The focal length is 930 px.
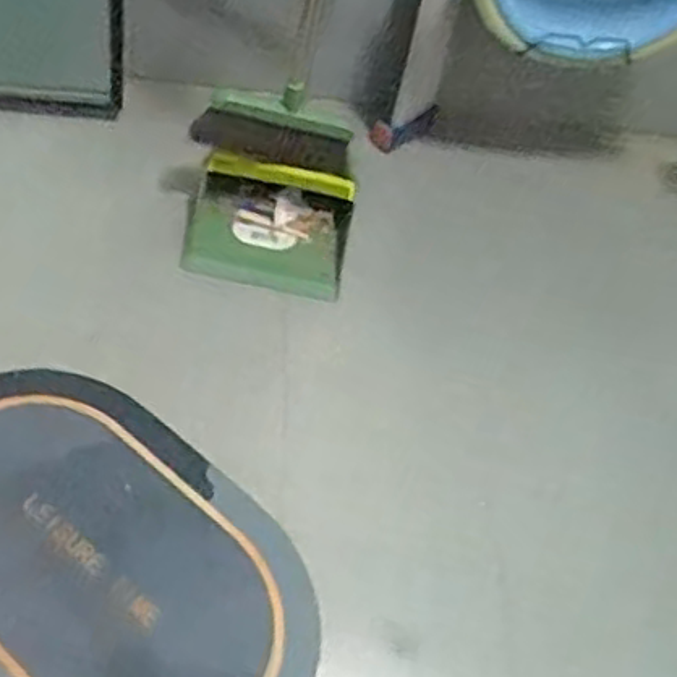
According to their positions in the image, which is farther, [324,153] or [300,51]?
[300,51]

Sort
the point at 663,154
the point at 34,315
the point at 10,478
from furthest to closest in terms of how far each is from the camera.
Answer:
1. the point at 663,154
2. the point at 34,315
3. the point at 10,478

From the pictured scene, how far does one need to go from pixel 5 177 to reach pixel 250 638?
0.885 m

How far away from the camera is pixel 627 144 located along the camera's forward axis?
1773mm

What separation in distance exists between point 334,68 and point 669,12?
0.514 m

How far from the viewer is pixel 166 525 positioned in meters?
1.219

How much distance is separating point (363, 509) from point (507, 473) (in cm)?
22.3

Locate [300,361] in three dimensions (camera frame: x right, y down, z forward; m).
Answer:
(-0.063, 0.038, 1.501)

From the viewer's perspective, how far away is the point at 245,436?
4.851 feet

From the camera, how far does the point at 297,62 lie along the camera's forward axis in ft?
5.209

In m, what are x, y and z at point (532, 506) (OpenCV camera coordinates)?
(0.286, 0.252, 1.464)

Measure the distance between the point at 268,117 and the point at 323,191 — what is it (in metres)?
0.144

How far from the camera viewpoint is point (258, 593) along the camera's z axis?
118.5 cm

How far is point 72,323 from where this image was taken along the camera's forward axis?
150.6cm

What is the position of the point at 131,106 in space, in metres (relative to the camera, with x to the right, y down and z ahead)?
(-0.359, -0.406, 1.589)

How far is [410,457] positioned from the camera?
4.867 feet

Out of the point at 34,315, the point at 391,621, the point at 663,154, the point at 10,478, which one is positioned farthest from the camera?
the point at 663,154

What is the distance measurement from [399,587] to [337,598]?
0.093 metres

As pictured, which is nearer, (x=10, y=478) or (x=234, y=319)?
(x=10, y=478)

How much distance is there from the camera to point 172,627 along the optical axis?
3.759ft

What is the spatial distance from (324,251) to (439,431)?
332mm

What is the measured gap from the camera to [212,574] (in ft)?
3.912

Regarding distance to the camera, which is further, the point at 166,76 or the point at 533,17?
the point at 166,76
